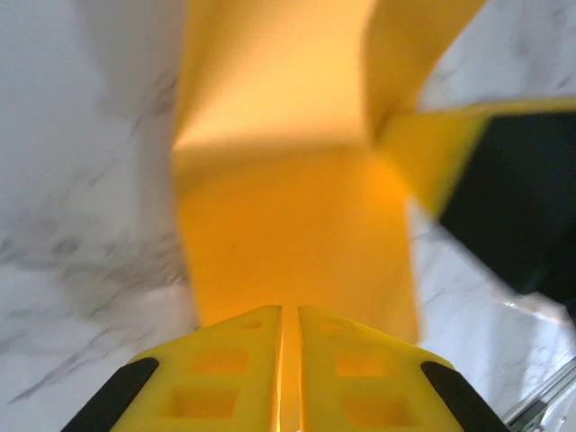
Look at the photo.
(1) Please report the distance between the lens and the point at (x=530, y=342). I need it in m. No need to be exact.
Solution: ~0.34 m
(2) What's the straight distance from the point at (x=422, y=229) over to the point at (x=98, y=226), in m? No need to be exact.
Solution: ~0.14 m
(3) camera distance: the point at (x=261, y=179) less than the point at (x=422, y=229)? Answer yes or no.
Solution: yes
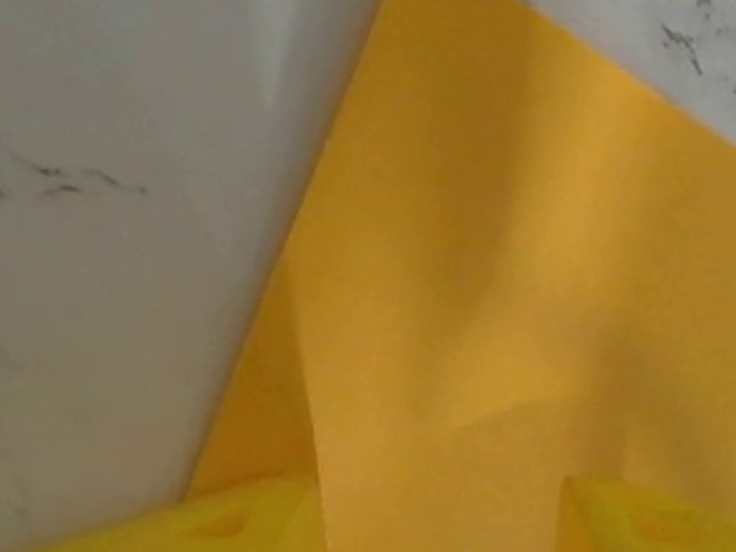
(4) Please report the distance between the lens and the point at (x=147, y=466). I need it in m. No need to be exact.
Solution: ~0.08 m
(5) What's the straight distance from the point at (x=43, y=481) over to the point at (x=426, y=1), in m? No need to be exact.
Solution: ~0.05 m
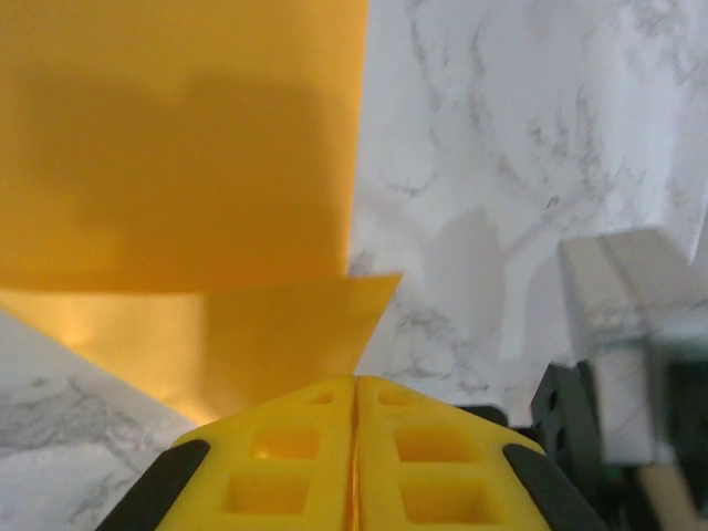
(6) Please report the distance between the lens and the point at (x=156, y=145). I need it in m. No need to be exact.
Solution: ~0.10 m
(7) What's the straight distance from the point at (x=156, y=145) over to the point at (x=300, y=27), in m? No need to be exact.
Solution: ~0.05 m
